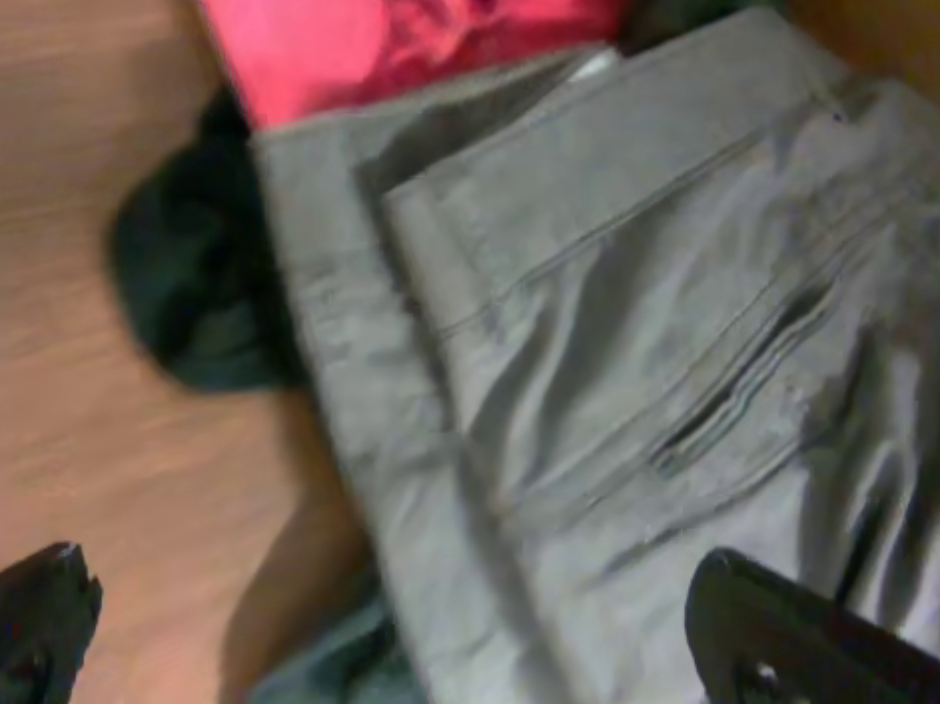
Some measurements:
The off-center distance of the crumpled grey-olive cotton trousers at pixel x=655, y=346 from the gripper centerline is 7.4 centimetres to the right.
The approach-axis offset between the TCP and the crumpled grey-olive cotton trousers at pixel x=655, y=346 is 9.3 centimetres.
